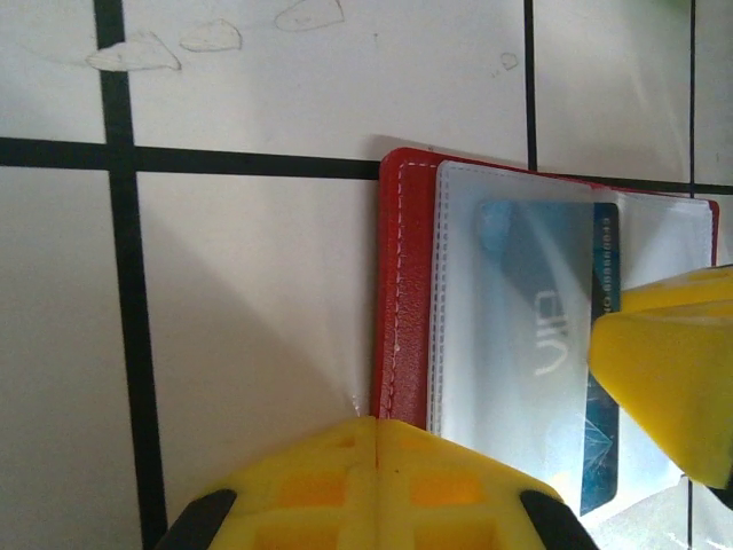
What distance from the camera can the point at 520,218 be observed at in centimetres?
10.3

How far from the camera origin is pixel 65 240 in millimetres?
66

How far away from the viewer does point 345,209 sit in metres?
0.091

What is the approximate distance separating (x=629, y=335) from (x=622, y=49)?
0.100 metres

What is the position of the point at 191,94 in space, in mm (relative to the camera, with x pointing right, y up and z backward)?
(-28, 30, -74)

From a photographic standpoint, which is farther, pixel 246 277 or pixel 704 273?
pixel 704 273

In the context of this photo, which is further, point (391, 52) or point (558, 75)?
point (558, 75)

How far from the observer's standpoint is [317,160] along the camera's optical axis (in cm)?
8.7

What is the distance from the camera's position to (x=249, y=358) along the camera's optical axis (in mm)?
81

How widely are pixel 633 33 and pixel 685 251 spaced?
0.074 meters

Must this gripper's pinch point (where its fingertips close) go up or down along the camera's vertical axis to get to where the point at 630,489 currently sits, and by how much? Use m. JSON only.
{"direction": "down", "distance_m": 0.030}

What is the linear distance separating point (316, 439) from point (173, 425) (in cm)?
2.5

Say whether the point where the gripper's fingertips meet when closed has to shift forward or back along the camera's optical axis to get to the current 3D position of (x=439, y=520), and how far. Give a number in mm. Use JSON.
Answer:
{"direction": "back", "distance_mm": 36}

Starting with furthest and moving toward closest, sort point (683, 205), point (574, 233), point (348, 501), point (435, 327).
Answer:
point (683, 205) → point (574, 233) → point (435, 327) → point (348, 501)

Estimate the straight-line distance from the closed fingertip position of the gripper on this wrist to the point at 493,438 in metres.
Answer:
0.029

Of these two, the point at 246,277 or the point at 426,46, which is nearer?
the point at 246,277

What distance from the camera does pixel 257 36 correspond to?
0.080m

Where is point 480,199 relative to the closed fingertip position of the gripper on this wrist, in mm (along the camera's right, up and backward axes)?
(23, 51, -3)

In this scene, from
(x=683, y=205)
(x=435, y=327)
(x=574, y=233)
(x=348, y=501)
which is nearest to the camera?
(x=348, y=501)

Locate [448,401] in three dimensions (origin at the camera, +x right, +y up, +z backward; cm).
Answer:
(1.7, -2.6, -9.4)

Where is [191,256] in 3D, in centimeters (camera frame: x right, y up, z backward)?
(-2.9, 0.4, -7.5)

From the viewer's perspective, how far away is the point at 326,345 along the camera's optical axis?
90mm

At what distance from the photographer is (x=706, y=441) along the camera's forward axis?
0.085 m

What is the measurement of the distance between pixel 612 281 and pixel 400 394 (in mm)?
73

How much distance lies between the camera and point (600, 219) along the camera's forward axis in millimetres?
120

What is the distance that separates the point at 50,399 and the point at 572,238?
112mm
